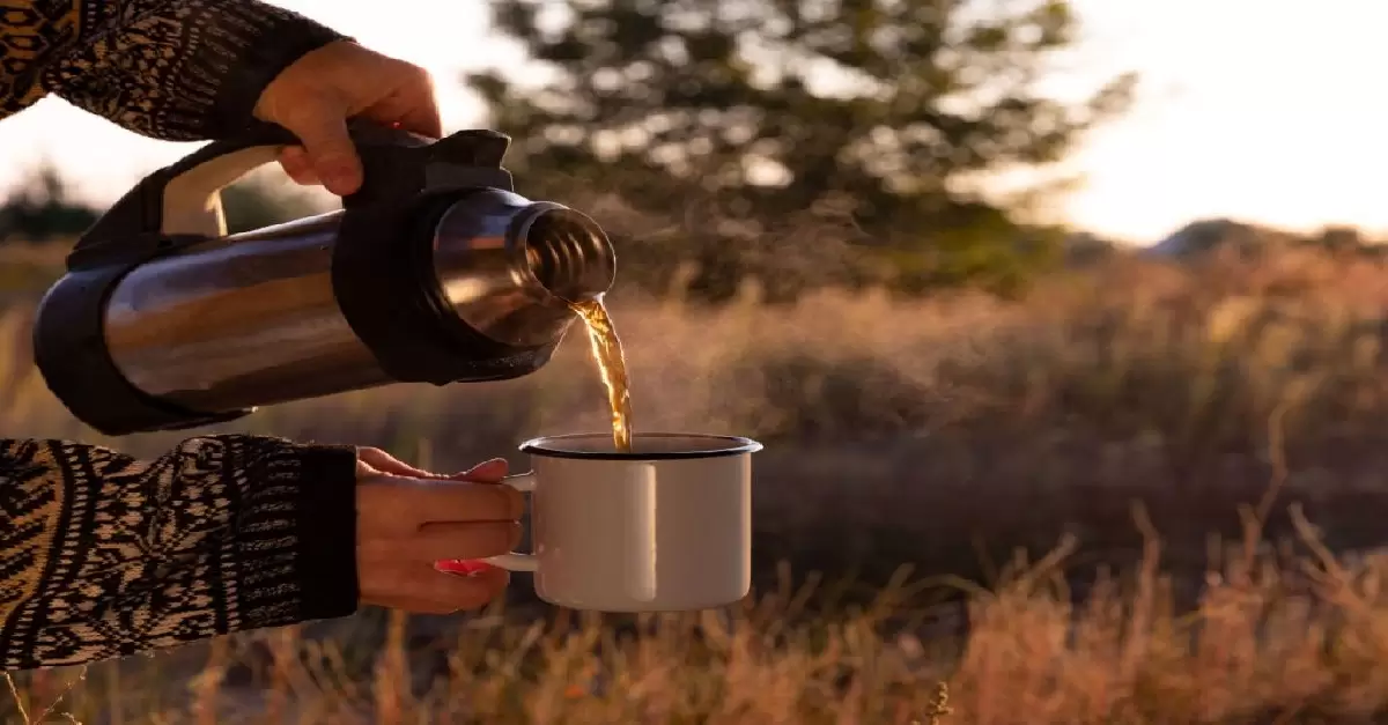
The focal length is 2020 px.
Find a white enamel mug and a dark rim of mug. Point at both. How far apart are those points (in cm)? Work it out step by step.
White enamel mug: at (639, 523), depth ≈ 76.2 cm
Dark rim of mug: at (640, 456), depth ≈ 75.8 cm
Offset in the image plane ≈ 2.5 cm
Depth offset = 76.2 - 75.8 = 0.4 cm
Straight-line distance = sqrt(offset in the image plane^2 + depth offset^2) = sqrt(2.5^2 + 0.4^2) = 2.5 cm
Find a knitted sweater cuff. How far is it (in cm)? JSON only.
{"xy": [300, 538], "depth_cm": 75.0}
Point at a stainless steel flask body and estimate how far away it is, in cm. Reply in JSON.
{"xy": [314, 288], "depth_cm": 83.4}
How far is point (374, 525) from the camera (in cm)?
75.8
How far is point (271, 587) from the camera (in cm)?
75.1
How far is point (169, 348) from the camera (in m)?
0.886
